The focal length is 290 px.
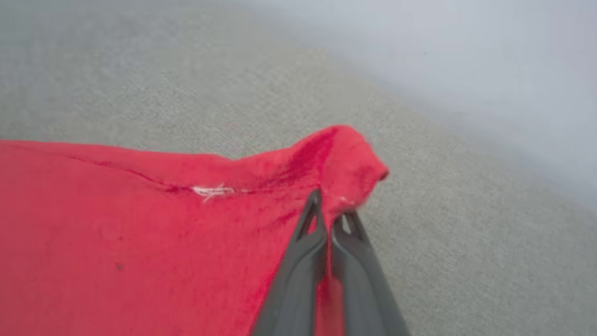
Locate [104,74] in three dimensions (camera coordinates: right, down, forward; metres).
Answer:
(-0.177, -0.085, 0.275)

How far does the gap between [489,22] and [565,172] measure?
24.0cm

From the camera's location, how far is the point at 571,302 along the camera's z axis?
0.192 metres

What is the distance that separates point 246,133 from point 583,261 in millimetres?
314

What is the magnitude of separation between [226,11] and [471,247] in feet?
1.208

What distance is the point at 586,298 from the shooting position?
0.195 metres

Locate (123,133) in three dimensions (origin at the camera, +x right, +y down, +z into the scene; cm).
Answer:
(-14.0, -2.7, 24.0)

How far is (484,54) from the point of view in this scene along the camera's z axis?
337 millimetres

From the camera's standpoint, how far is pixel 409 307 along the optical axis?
0.183 m

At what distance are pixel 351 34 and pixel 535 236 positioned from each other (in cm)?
36.8

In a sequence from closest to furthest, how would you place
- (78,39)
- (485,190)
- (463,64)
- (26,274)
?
(26,274)
(485,190)
(78,39)
(463,64)

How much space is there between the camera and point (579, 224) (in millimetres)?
236

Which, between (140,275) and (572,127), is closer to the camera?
(140,275)

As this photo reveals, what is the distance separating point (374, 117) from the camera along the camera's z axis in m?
0.279

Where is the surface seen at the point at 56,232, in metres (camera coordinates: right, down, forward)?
(-0.155, 0.041, 0.188)

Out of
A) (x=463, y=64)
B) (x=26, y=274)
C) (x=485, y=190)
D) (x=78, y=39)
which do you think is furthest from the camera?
(x=463, y=64)

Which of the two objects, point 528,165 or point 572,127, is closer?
point 572,127

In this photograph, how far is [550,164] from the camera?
14.38 inches

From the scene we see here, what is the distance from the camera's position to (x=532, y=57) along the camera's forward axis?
0.305 metres

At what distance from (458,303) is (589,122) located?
0.309m

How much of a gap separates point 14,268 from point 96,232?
5.0 cm

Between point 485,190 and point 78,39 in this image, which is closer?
point 485,190

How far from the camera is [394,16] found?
382 mm
